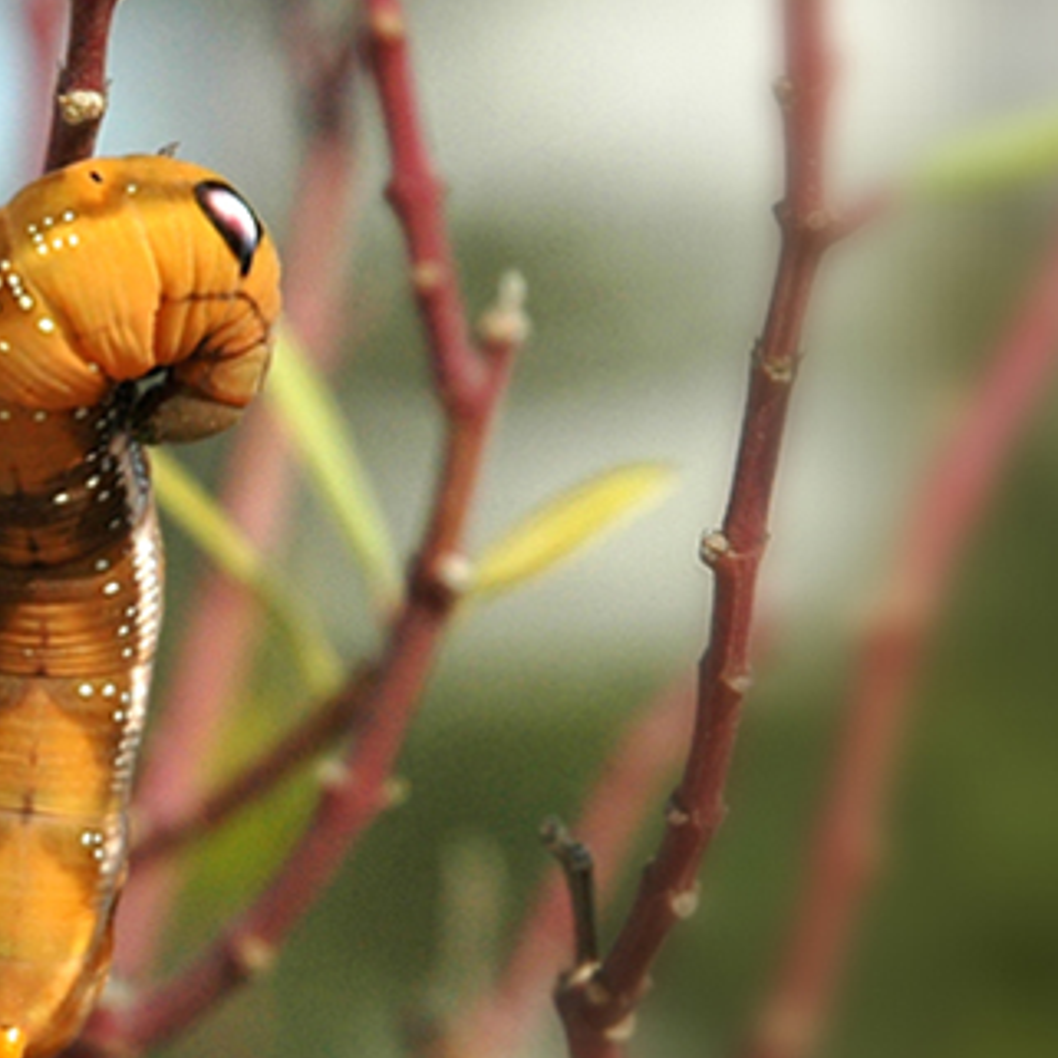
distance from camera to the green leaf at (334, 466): 22 cm
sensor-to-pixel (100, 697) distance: 20 cm
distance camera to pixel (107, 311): 19 cm
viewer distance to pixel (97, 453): 20 cm
